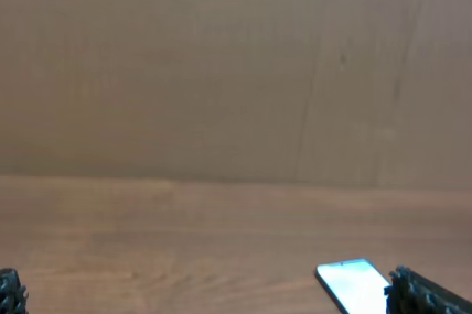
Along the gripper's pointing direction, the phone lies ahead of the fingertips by 24.4 centimetres.
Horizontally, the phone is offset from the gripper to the right.
